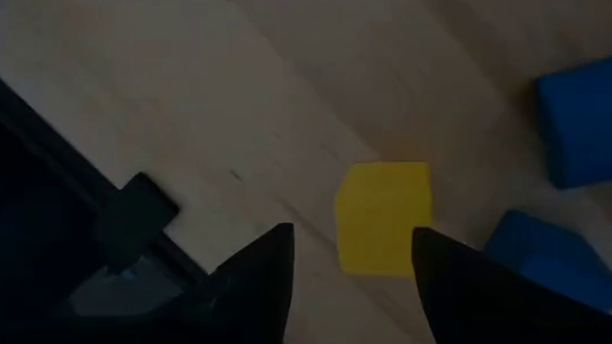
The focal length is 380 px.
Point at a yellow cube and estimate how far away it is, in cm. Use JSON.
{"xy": [382, 215], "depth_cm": 12.2}
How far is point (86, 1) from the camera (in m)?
0.148
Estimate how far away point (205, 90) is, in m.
0.151
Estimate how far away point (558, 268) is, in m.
0.116
